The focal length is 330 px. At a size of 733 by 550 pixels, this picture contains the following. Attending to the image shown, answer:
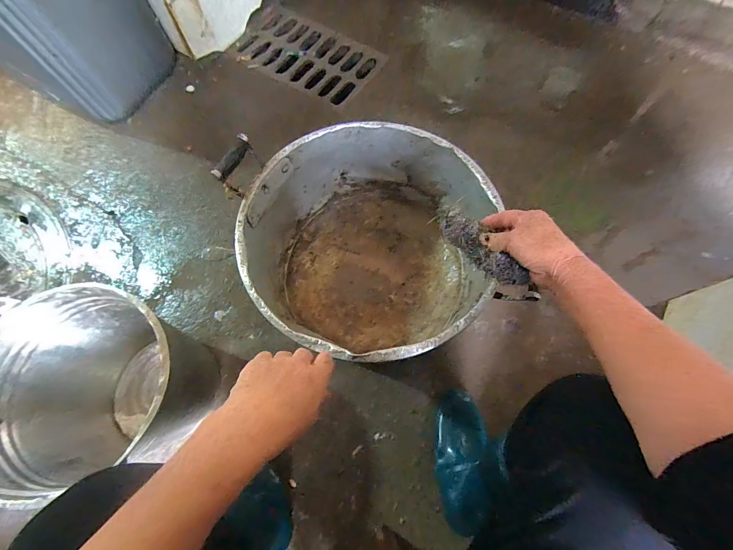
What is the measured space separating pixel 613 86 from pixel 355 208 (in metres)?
0.942

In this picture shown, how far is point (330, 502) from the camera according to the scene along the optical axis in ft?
2.126

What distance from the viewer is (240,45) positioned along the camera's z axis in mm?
1100

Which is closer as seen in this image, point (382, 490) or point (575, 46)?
point (382, 490)

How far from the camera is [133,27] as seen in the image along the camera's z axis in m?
0.872

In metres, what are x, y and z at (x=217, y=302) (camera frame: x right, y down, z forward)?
(-0.358, 0.065, 0.783)

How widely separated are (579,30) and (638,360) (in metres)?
1.222

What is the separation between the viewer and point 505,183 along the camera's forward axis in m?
0.876

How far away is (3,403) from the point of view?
53.1 cm

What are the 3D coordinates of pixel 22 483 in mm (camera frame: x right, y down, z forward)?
(-493, 298, 467)

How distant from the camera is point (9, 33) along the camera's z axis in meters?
0.698

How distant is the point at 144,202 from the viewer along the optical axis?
90.4cm

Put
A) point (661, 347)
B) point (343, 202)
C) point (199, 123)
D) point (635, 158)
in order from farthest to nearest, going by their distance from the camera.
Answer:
point (199, 123) > point (635, 158) > point (343, 202) > point (661, 347)

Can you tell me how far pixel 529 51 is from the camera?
109.1cm

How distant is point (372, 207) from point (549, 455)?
0.642 meters

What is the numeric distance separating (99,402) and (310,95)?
0.990m

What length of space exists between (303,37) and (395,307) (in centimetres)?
101.9

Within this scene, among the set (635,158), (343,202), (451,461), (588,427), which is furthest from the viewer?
(635,158)

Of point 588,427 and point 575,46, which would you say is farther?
point 575,46

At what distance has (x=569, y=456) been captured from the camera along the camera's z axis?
31.9 cm

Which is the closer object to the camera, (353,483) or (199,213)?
(353,483)

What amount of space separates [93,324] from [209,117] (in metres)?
0.728

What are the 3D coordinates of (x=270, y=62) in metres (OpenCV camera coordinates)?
(-0.318, -0.706, 1.083)
